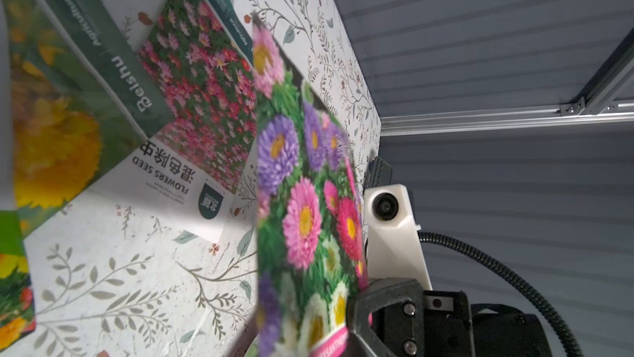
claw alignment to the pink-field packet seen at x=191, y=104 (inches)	3.3 left, 2.5 up
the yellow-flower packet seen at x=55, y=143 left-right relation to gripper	left
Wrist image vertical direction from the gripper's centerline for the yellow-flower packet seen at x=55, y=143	up
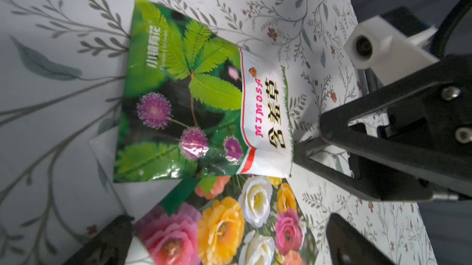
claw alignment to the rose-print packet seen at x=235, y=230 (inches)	0.3 right, 1.6 down
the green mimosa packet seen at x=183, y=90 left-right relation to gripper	left
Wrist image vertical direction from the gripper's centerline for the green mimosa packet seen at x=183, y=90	up
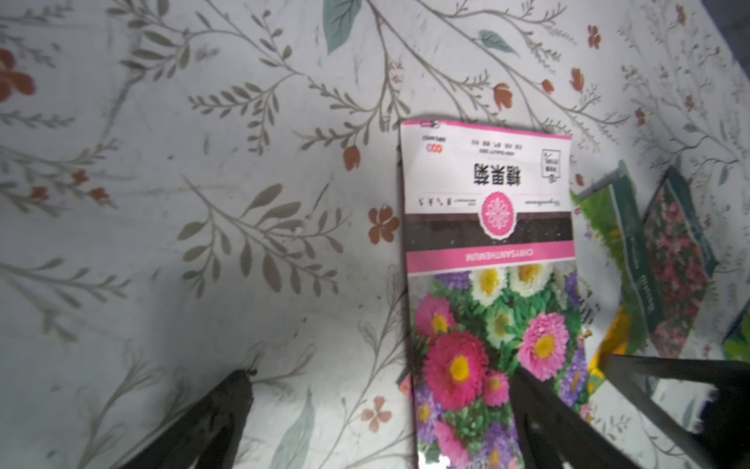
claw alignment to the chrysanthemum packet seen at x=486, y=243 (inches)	2.3 right, 0.8 up
